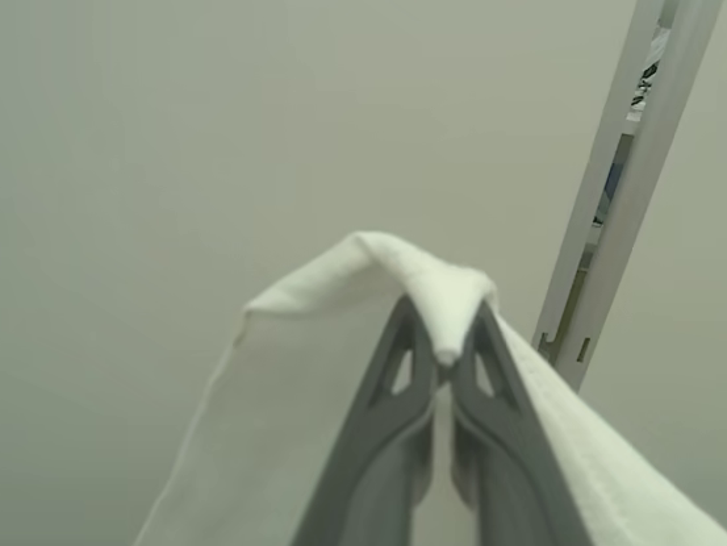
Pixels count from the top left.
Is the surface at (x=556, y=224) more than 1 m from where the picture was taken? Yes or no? No
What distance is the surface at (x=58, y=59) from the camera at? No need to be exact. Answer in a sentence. The surface at (x=58, y=59) sits 57 cm from the camera.
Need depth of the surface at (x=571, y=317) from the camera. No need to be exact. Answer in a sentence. The depth of the surface at (x=571, y=317) is 72 cm.
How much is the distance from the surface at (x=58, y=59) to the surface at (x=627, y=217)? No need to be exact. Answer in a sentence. Going straight from the surface at (x=58, y=59) to the surface at (x=627, y=217) covers 57 cm.
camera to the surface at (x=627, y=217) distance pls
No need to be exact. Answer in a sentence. From the viewpoint of this photo, the surface at (x=627, y=217) is 68 cm away.
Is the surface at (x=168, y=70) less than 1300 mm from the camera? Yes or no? Yes
